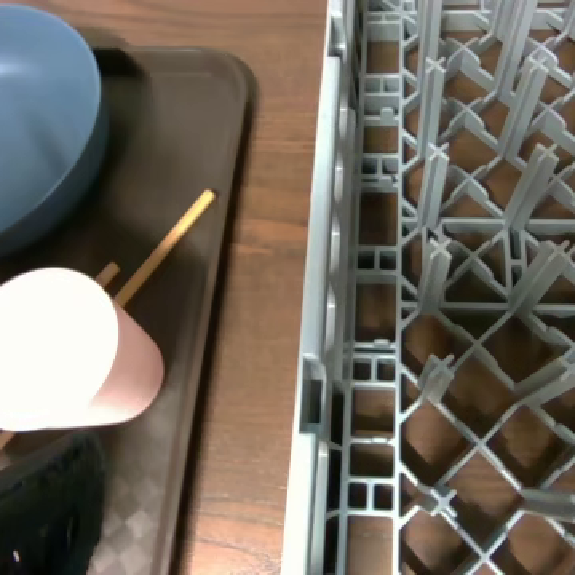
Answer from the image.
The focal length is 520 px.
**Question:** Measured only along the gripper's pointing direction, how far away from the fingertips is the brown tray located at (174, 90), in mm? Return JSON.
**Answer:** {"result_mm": 345}

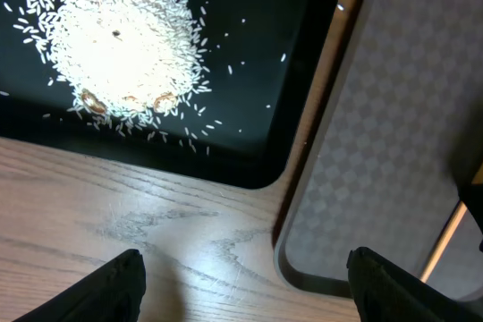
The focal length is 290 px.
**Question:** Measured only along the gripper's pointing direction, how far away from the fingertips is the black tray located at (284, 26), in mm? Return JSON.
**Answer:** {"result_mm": 185}

